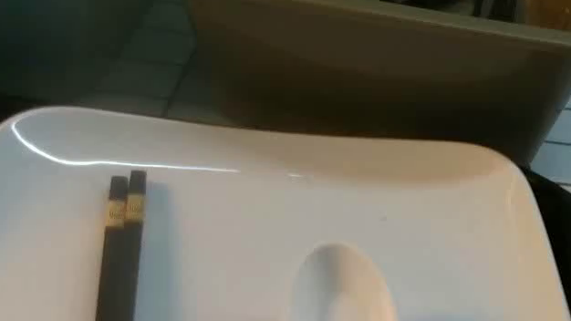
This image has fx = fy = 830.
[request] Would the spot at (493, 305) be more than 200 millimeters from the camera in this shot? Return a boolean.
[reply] True
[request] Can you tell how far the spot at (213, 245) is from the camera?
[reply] 33.4 centimeters from the camera.
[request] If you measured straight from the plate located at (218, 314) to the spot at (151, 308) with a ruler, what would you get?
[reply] 2.3 centimeters or so.
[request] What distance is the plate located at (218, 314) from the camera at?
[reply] About 30.3 centimeters from the camera.
